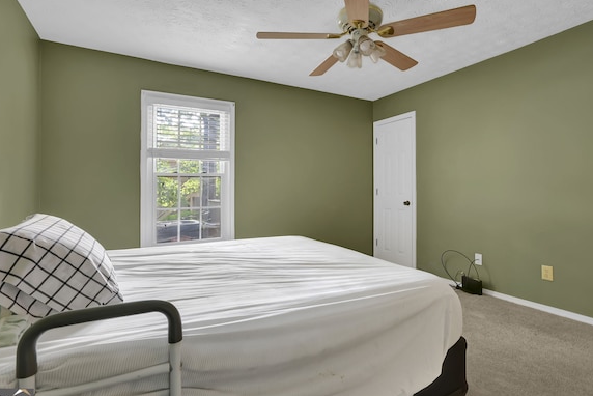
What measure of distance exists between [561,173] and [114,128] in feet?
14.0

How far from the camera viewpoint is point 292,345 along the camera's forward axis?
113 cm

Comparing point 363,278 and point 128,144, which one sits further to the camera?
point 128,144

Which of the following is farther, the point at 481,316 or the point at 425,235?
the point at 425,235

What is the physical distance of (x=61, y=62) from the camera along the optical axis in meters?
2.99

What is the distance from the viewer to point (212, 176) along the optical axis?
374 cm

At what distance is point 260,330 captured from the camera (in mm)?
1118

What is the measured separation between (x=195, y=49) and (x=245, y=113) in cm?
96

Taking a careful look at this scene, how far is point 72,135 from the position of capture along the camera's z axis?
3.05 metres

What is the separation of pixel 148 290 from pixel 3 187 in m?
1.68

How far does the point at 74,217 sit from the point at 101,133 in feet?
2.81

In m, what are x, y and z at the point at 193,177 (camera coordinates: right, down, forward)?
(-1.18, -0.23, 3.64)

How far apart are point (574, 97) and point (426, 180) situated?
167cm

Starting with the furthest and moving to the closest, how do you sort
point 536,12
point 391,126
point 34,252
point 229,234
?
point 391,126 > point 229,234 > point 536,12 > point 34,252

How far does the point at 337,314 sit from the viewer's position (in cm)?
126

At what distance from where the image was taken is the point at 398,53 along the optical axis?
2281 mm

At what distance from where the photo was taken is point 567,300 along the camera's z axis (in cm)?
279

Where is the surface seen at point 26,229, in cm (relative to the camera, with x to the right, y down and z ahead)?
(-99, 11, 118)

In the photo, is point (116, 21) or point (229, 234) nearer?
point (116, 21)

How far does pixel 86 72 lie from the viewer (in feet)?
10.1

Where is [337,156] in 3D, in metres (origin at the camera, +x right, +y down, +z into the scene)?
(0.59, -0.61, 4.56)

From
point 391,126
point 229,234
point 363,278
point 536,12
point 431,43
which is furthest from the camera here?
point 391,126

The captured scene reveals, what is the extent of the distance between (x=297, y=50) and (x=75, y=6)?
1.81 meters
